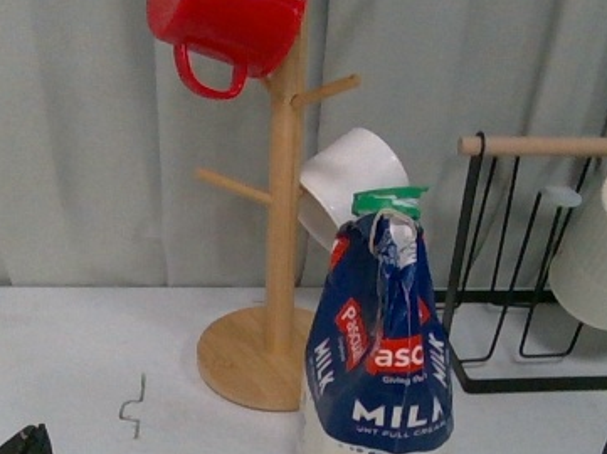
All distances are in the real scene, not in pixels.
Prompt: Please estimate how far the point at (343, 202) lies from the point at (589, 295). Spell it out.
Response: Nineteen centimetres

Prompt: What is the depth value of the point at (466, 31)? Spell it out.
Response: Fifty-three centimetres

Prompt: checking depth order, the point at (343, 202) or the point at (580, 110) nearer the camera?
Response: The point at (343, 202)

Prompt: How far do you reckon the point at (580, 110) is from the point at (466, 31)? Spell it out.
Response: Twelve centimetres

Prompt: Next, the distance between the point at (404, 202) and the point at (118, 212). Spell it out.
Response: Thirty-four centimetres

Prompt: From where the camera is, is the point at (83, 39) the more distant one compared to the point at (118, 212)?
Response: No

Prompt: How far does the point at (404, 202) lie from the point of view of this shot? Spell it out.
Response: Thirty centimetres

